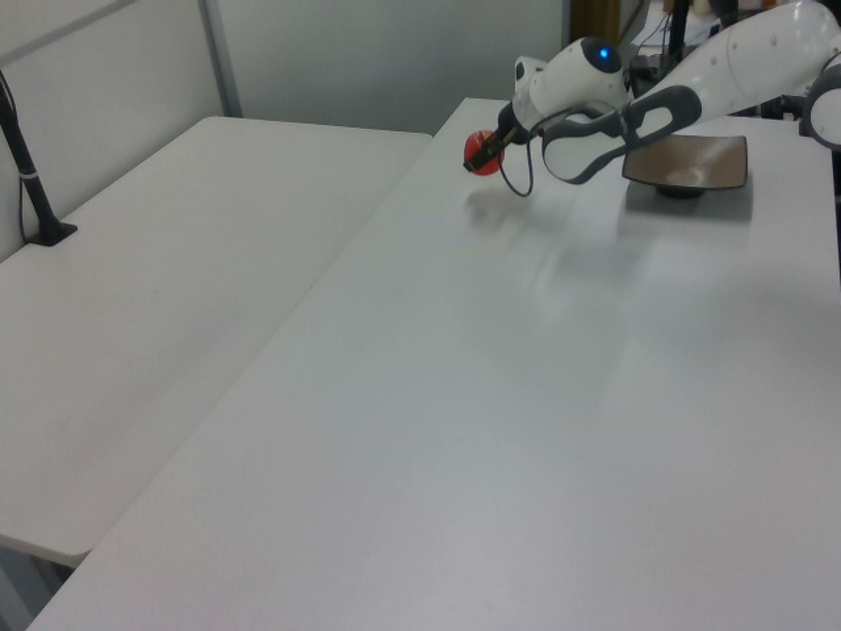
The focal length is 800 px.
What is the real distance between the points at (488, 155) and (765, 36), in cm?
50.5
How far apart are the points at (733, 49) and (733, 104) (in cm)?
7.3
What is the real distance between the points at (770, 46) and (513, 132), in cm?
46.1
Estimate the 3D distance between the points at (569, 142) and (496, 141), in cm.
22.9
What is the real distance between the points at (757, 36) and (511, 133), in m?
0.45
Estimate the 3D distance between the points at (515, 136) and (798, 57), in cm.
48.8
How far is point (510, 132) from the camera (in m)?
1.36
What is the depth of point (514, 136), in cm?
136.7
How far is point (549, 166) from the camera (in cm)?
122.9
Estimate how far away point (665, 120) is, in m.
1.09
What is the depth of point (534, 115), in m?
1.30
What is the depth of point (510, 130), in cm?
136.2
